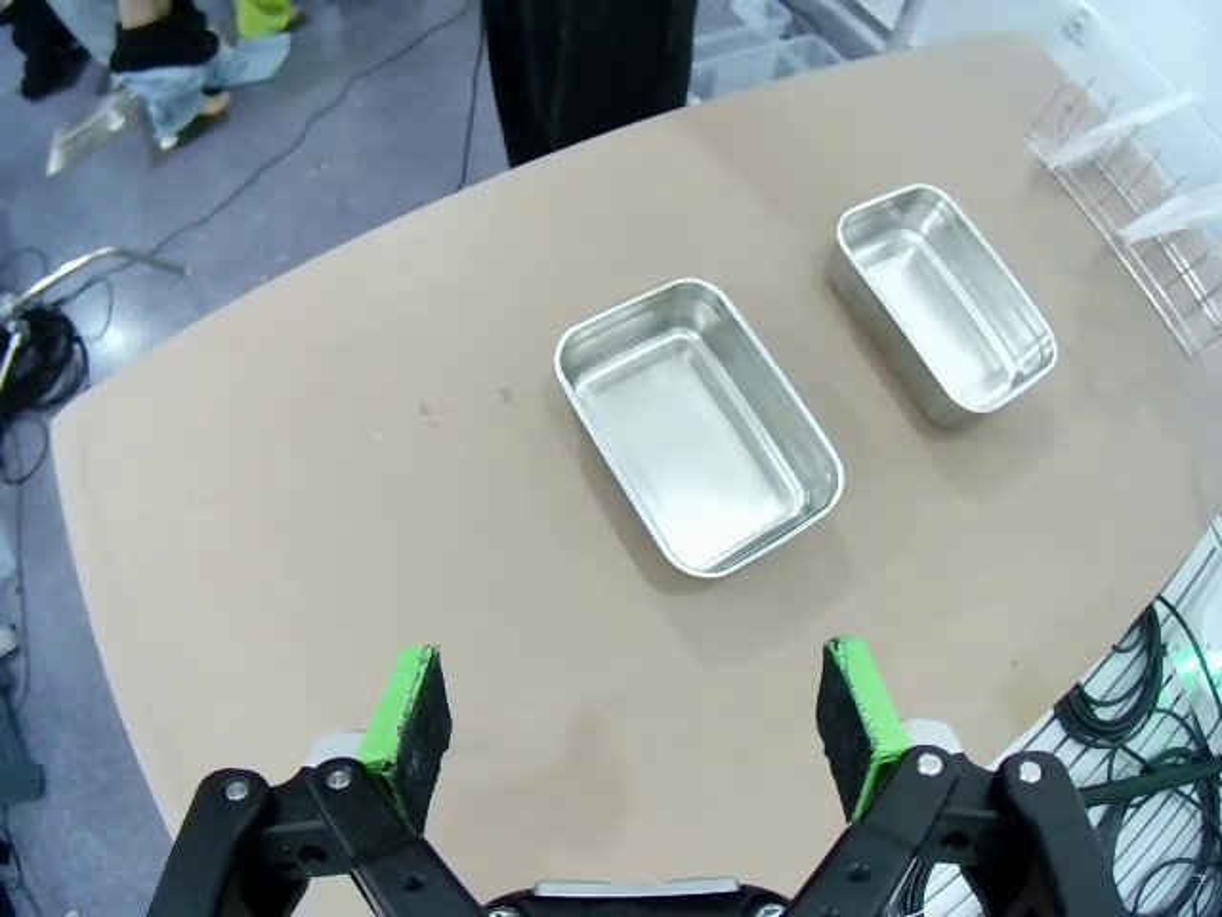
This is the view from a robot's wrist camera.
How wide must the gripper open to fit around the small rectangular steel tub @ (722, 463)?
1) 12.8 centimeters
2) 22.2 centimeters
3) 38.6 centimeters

1)

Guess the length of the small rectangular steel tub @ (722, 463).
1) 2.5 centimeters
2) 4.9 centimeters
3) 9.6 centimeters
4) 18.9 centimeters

4)

